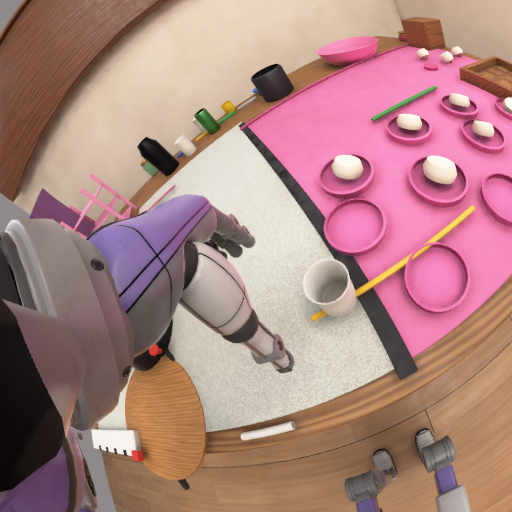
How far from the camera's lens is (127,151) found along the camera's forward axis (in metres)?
1.182

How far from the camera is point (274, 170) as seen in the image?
575 mm

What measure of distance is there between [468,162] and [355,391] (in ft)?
1.610

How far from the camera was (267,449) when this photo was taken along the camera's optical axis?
0.841m

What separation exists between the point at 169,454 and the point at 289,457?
77.1cm

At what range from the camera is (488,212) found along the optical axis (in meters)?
0.236

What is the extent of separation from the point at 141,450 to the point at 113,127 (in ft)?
5.130

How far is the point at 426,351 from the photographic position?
23.6 cm

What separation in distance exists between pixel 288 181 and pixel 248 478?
141.2cm

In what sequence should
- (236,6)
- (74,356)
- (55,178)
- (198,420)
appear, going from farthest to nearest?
(55,178) > (236,6) > (198,420) > (74,356)

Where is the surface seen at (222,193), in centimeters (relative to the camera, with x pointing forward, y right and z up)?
(66.4, -10.3, 19.2)

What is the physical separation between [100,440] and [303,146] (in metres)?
1.157

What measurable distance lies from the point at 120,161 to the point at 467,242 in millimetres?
1688

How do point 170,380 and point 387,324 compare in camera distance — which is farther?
point 170,380

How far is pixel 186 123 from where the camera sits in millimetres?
1185

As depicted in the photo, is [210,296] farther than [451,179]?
No

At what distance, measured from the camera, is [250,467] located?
0.817 metres

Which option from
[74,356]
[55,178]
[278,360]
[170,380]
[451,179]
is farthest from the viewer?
[55,178]

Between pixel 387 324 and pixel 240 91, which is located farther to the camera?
pixel 240 91

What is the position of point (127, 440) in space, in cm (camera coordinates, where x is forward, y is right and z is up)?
(39.3, -35.3, -50.6)

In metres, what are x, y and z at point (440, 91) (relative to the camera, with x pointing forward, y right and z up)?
(0.381, 0.563, 0.502)

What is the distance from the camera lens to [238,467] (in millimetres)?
842

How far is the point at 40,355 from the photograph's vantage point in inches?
0.43
